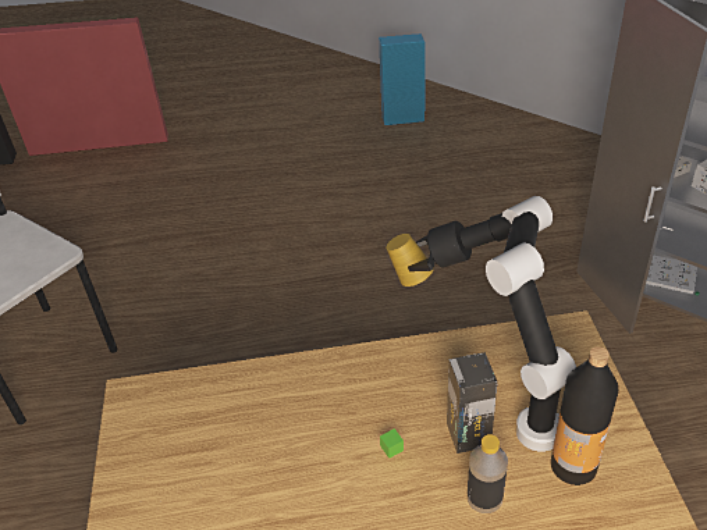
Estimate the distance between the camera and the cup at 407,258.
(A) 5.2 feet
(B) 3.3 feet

A

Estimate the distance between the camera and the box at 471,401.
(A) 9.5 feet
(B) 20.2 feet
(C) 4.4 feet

C

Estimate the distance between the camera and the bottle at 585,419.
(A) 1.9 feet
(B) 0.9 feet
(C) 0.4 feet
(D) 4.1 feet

D

